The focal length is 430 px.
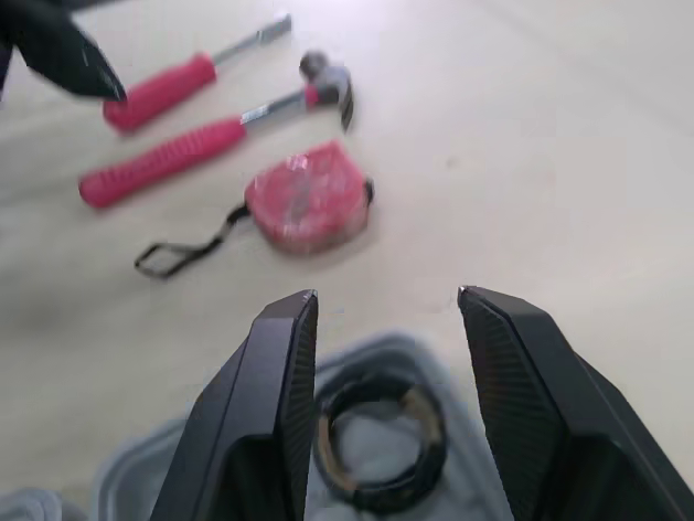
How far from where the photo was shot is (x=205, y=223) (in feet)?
0.781

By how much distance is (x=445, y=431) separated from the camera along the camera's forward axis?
0.450ft

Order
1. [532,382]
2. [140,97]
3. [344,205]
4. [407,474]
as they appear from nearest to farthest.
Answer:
[532,382]
[407,474]
[344,205]
[140,97]

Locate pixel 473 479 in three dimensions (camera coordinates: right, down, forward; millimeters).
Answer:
(38, 65, 128)

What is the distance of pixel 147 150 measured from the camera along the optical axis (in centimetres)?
29.2

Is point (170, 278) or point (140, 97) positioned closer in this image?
point (170, 278)

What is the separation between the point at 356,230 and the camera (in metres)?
0.213

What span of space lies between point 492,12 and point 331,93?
0.166m

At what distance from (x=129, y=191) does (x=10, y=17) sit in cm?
11.5

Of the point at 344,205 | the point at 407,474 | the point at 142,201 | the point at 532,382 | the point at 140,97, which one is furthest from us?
the point at 140,97

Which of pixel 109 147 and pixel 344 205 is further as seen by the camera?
pixel 109 147

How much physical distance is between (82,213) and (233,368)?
0.799 feet

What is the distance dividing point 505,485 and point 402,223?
15.5cm

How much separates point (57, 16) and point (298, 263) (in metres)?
0.132

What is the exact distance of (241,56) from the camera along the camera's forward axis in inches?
14.11

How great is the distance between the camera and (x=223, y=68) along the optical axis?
13.77 inches

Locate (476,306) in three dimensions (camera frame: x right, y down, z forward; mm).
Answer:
(26, 9, 88)

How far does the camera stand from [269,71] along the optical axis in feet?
1.103

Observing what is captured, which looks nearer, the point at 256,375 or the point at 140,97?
the point at 256,375

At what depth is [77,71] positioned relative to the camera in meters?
0.151

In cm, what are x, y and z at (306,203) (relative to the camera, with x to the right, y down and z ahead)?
(-2.0, -2.7, 21.1)

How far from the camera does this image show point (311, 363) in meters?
0.085

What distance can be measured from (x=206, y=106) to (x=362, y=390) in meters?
0.252
